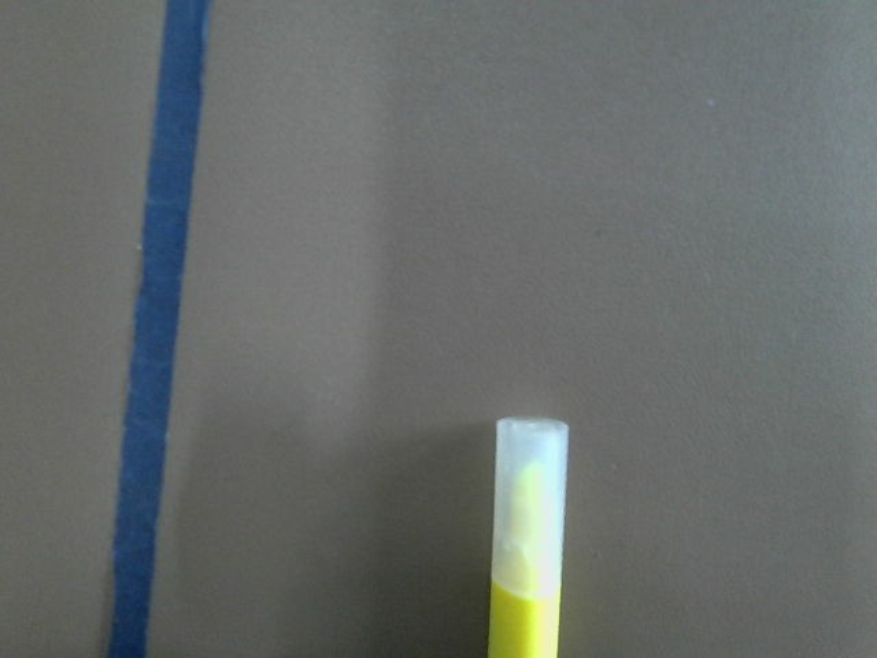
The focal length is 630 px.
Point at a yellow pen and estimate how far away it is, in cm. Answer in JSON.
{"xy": [530, 444], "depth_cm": 13.9}
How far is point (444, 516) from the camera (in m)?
0.149
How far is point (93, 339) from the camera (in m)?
0.145
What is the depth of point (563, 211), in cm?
14.4
